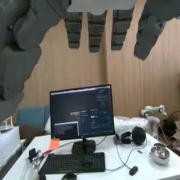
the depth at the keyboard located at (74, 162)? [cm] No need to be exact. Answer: 78 cm
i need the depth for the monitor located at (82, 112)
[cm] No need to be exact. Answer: 95 cm
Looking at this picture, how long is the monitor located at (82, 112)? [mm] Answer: 538 mm
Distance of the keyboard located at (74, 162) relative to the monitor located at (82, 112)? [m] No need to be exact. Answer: 0.30 m
